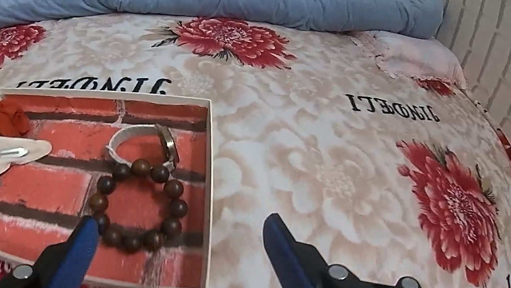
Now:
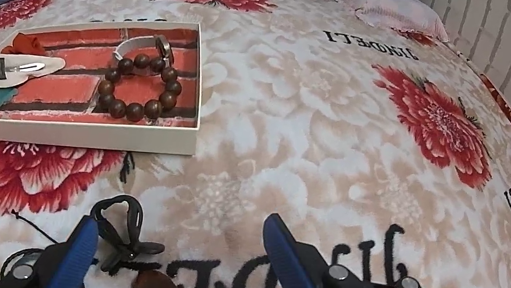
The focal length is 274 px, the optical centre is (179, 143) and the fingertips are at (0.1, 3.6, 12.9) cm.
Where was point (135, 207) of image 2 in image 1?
out of view
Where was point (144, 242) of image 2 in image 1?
out of view
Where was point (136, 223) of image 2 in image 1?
out of view
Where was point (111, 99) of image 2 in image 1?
[105, 224]
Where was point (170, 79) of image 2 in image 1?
[175, 197]
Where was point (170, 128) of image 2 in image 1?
out of view
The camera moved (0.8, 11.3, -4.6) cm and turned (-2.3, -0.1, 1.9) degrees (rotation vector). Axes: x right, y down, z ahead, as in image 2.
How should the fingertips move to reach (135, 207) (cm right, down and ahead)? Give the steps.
In image 1: out of view, so can't triangulate
Estimated depth ~ 17.4 cm
Right of the camera ~ -2.9 cm
Down from the camera ~ 4.2 cm
From the fingertips = (right, down, depth) - fingertips = (-2.9, 4.2, 17.4) - (0.1, 3.6, 12.9) = (-3.0, 0.6, 4.5) cm
If I closed now, would that point be between the fingertips? no
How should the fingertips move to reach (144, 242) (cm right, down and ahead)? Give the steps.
In image 1: out of view, so can't triangulate
Estimated depth ~ 17.7 cm
Right of the camera ~ -2.4 cm
Down from the camera ~ 6.8 cm
From the fingertips = (right, down, depth) - fingertips = (-2.4, 6.8, 17.7) - (0.1, 3.6, 12.9) = (-2.5, 3.2, 4.8) cm
If I closed now, would that point be between the fingertips? no
